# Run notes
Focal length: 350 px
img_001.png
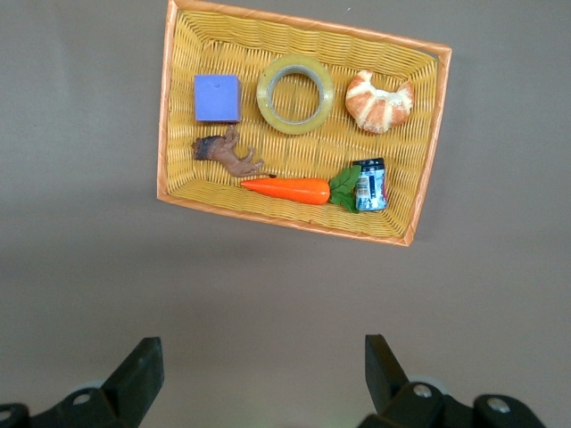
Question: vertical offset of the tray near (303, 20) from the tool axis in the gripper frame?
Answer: 28.5 cm up

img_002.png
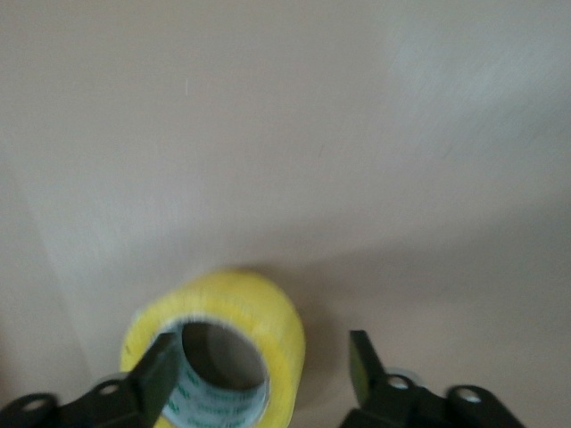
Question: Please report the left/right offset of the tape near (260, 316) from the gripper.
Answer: 0.3 cm to the left

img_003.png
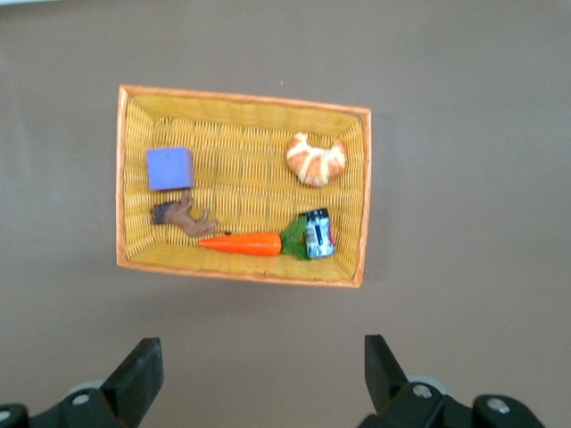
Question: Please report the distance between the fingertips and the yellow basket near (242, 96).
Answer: about 44.2 cm

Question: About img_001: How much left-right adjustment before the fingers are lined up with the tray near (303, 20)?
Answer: 3.6 cm to the right

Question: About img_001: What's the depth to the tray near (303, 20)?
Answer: about 46.1 cm

